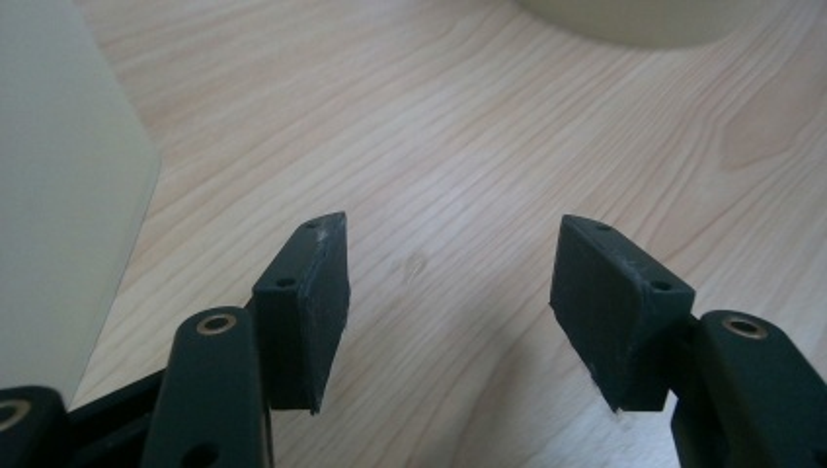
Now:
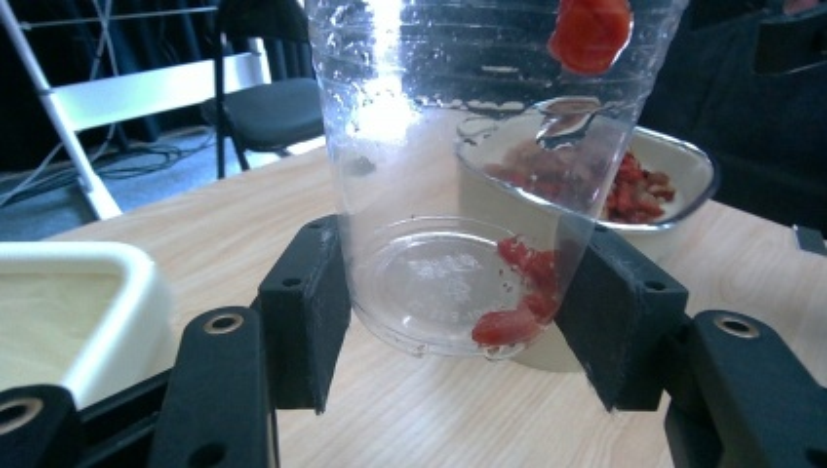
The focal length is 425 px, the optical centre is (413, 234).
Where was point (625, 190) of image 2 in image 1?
out of view
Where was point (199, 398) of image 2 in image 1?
on the gripper
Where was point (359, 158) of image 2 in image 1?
out of view
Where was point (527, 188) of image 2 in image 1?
moved
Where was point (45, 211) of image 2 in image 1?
out of view
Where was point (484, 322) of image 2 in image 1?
out of view
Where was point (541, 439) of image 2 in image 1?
[620, 118]
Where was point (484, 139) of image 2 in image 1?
out of view
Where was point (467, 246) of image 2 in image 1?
out of view
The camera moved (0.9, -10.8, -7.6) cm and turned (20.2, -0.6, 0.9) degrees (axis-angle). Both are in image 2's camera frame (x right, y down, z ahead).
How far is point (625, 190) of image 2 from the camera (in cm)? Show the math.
Same point in image 1: out of view, so can't triangulate
Estimated depth ≈ 24.6 cm
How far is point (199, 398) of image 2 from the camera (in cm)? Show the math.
Same point in image 1: it moves with the camera, so can't triangulate
Estimated depth ≈ 5.3 cm
